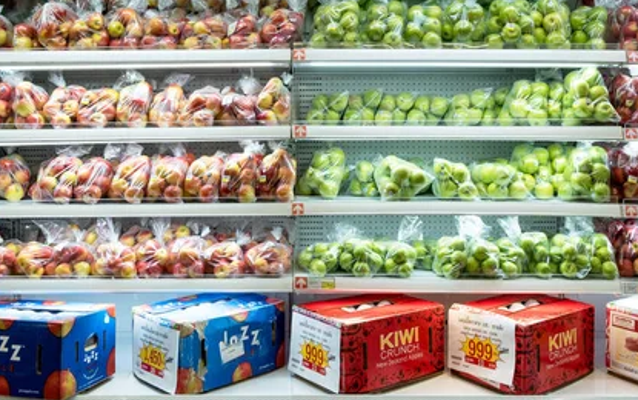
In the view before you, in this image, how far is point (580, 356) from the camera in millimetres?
2359

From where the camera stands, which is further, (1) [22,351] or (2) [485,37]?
(2) [485,37]

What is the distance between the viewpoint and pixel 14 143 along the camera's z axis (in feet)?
7.78

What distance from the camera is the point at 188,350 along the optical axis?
2.18 meters

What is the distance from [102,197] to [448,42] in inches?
63.9

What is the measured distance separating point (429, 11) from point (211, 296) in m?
1.55

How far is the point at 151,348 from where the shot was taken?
227 cm

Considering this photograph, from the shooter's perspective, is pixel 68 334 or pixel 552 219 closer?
pixel 68 334

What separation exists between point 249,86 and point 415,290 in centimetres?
113

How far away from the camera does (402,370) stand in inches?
89.9

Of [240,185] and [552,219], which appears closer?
[240,185]

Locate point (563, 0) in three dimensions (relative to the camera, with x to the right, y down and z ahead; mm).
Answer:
(1126, -918, 2694)

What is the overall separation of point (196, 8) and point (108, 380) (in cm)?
162

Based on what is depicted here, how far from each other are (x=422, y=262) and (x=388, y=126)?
626 mm

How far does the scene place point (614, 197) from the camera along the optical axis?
2.43m

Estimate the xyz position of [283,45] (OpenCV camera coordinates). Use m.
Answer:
(-0.15, -0.64, 2.42)

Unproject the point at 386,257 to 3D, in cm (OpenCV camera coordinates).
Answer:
(28, 24, 242)

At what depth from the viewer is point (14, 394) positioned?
2.18m

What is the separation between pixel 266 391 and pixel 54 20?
178 centimetres

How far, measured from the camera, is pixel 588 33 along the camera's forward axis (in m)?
2.56

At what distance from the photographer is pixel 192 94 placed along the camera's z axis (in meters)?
2.50
